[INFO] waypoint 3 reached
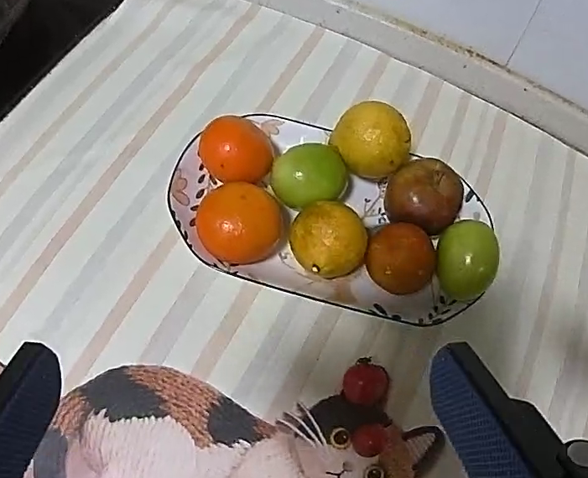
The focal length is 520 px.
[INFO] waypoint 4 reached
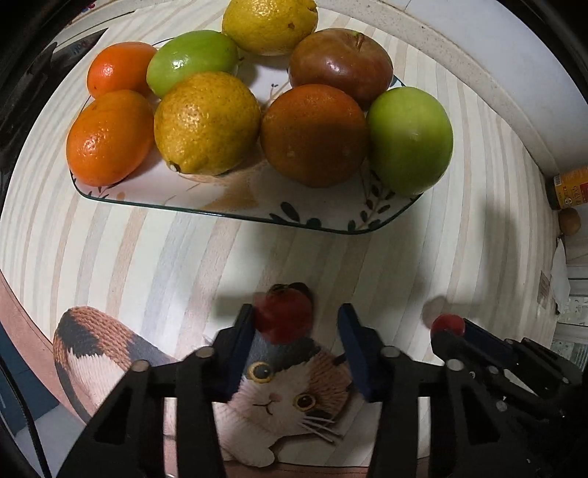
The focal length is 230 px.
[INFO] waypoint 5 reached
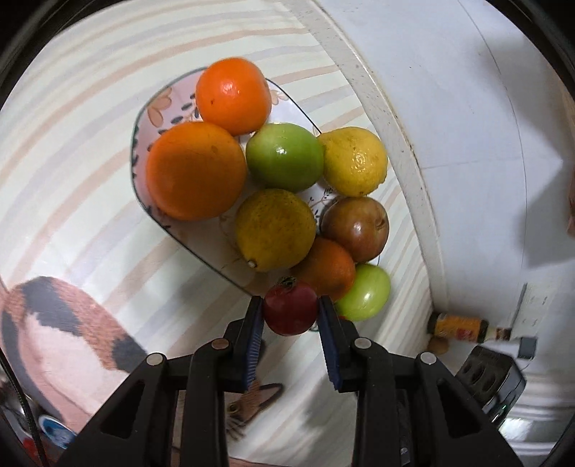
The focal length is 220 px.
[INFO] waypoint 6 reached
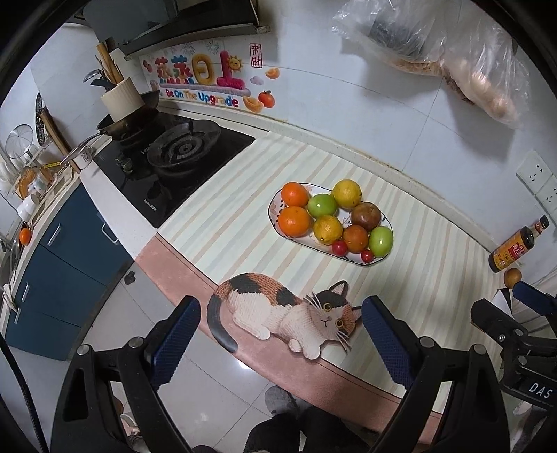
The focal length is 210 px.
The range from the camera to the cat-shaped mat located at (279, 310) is 38 cm.
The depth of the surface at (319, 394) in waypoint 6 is 30 cm.
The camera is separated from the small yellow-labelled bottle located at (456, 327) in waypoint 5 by 41 cm.
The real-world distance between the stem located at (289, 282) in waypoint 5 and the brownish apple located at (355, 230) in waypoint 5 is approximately 9 cm.
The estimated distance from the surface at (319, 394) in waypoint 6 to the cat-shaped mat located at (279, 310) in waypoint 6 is 18 cm.
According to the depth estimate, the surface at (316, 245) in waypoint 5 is 17 cm from the camera.
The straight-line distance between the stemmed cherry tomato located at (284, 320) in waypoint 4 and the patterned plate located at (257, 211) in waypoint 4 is 6 cm.
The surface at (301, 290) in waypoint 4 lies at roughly 14 cm from the camera.
